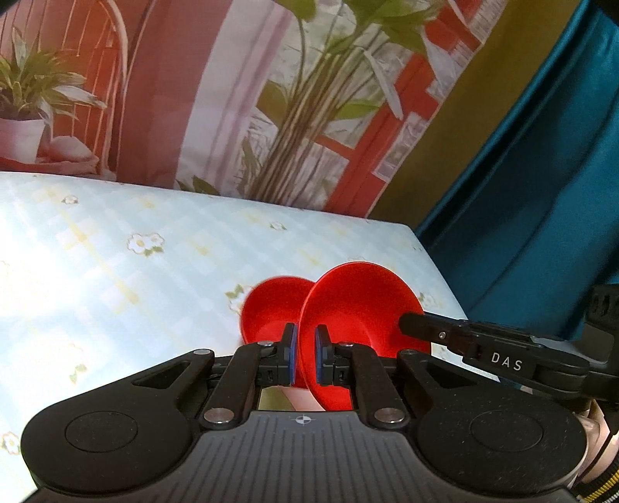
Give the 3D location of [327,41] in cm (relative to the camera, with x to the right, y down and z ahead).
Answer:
(3.3, -32.0, 33.1)

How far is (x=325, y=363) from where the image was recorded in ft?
0.341

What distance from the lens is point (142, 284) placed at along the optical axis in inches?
10.69

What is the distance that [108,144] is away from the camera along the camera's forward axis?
37.0 centimetres

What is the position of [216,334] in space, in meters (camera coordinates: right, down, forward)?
(-0.088, 0.073, 0.276)

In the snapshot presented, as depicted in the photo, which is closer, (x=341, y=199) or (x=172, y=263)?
(x=172, y=263)

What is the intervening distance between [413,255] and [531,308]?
0.263 m

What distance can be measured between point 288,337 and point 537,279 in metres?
0.463

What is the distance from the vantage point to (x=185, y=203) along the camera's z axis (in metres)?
0.389

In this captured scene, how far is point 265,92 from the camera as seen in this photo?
1.249 feet

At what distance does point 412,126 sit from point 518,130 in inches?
13.28

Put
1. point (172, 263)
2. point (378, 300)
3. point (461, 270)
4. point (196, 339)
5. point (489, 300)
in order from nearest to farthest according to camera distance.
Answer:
point (378, 300), point (196, 339), point (172, 263), point (489, 300), point (461, 270)

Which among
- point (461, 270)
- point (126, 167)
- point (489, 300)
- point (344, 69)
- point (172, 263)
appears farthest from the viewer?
point (461, 270)

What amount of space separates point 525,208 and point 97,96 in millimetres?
741

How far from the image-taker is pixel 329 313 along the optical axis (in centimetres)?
22.6

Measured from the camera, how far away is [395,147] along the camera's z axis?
0.498 m

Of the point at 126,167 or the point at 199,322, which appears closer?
the point at 199,322

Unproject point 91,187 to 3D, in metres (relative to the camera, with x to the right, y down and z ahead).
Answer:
(-0.306, -0.107, 0.324)

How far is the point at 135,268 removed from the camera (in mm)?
280

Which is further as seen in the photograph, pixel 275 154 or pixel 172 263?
pixel 275 154

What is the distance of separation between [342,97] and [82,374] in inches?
19.37

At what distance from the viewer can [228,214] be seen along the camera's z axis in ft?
1.350

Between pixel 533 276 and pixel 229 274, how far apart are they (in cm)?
47.4
